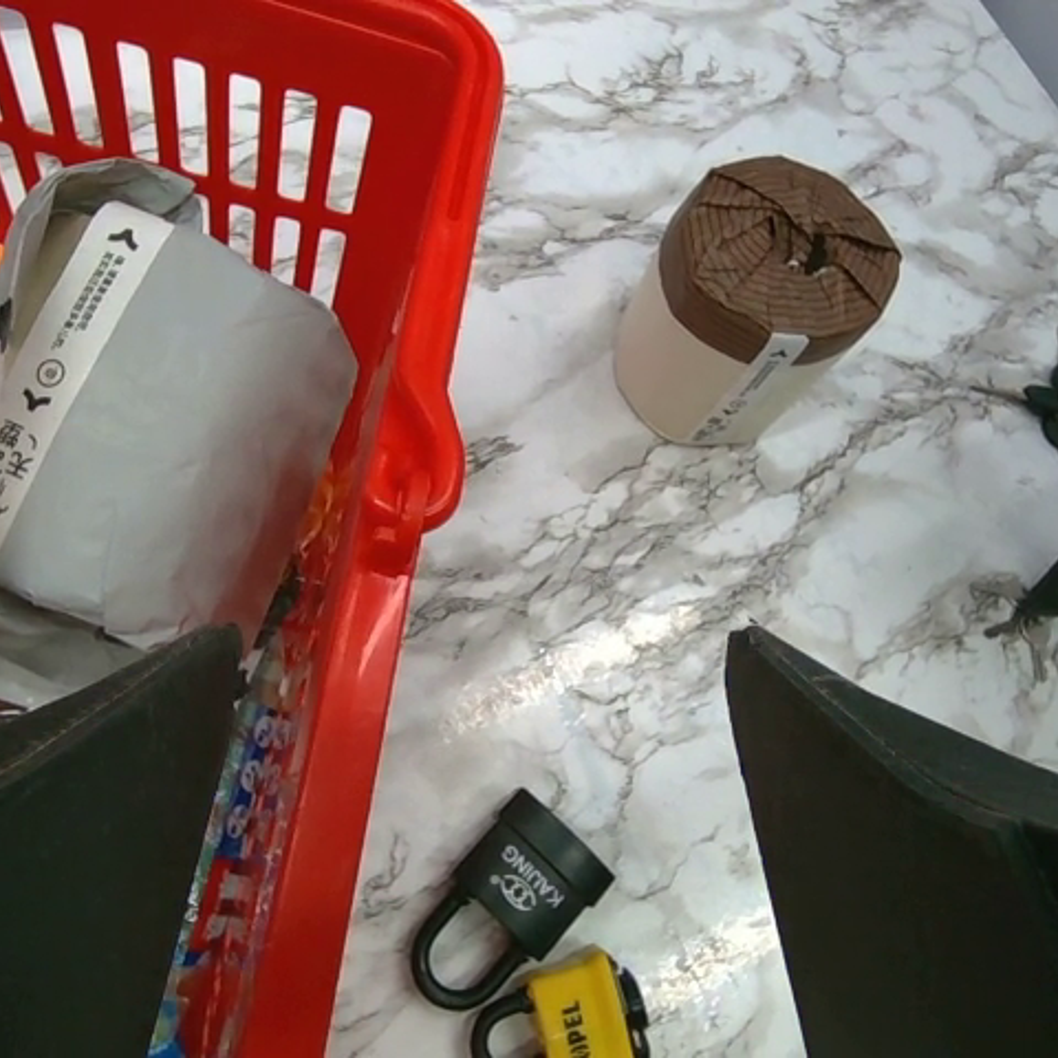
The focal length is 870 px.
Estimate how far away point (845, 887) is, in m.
0.096
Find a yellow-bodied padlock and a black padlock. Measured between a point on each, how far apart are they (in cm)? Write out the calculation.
Yellow-bodied padlock: pixel (583, 1001), depth ≈ 34.5 cm
Black padlock: pixel (527, 871), depth ≈ 36.0 cm
Offset in the image plane ≈ 5.2 cm
Depth offset = 36.0 - 34.5 = 1.5 cm
Total distance = √(offset in the image plane² + depth offset²) = √(5.2² + 1.5²) = 5.4 cm
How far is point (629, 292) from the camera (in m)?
0.518
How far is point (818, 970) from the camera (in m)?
0.105
